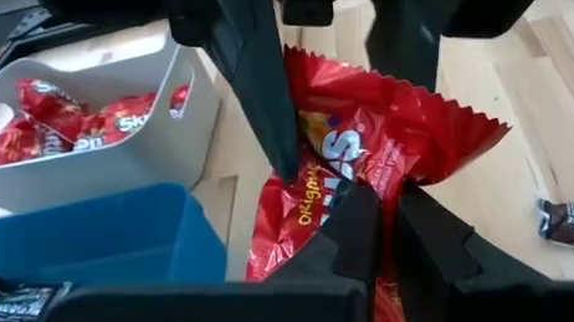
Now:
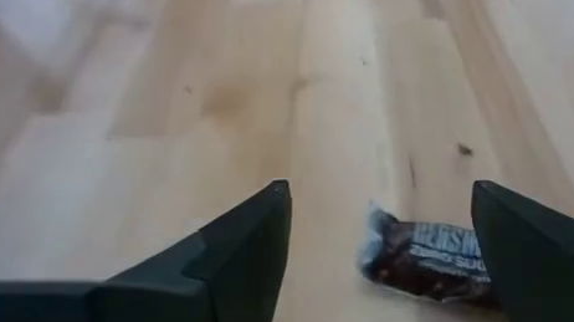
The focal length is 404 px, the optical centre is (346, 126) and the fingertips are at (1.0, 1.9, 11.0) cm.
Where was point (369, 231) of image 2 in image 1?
[540, 211]
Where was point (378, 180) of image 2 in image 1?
[533, 181]
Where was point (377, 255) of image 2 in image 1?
[548, 224]
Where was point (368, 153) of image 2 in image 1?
[520, 163]
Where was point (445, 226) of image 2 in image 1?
out of view
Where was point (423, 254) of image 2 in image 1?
out of view
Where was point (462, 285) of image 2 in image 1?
out of view
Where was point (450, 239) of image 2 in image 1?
out of view
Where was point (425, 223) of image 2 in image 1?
[572, 203]
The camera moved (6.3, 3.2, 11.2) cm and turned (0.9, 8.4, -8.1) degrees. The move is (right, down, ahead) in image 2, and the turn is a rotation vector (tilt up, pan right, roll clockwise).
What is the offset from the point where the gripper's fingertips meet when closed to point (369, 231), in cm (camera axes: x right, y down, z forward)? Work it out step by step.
In image 1: (540, 211)
Lens distortion: small
Without the rotation = (540, 211) rotated by (-0.9, -8.4, 8.1) degrees = (459, 234)
Disparity in x = 459 − 369 = 90 px
Pixels from centre = 459 − 346 = 113 px
Depth = (focal length × move right − pixels from centre × move ahead) / disparity = (404 × 6.3 − 113 × 11.2) / 90 = (2545.2 − 1265.6) / 90 = 1279.6 / 90 = 14.2 cm
Right of the camera = (x − centre x) × depth / focal length = (369 − 346) × 14.2 / 404 = 0.8 cm
Down from the camera = (y − centre y) × depth / focal length = (231 − 126) × 14.2 / 404 = 3.7 cm
From the fingertips = (right, down, depth) − fingertips = (0.8, 3.7, 14.2) − (1.0, 1.9, 11.0) = (-0.2, 1.8, 3.2) cm
Between the fingers? no
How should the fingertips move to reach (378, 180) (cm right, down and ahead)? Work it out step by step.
In image 1: (533, 181)
Lens distortion: small
Without the rotation = (533, 181) rotated by (-0.9, -8.4, 8.1) degrees = (456, 205)
Disparity in x = 456 − 378 = 78 px
Pixels from centre = 456 − 346 = 110 px
Depth = (focal length × move right − pixels from centre × move ahead) / disparity = (404 × 6.3 − 110 × 11.2) / 78 = (2545.2 − 1232) / 78 = 1313.2 / 78 = 16.8 cm
Right of the camera = (x − centre x) × depth / focal length = (378 − 346) × 16.8 / 404 = 1.3 cm
Down from the camera = (y − centre y) × depth / focal length = (180 − 126) × 16.8 / 404 = 2.2 cm
From the fingertips = (right, down, depth) − fingertips = (1.3, 2.2, 16.8) − (1.0, 1.9, 11.0) = (0.3, 0.3, 5.8) cm
Between the fingers? no
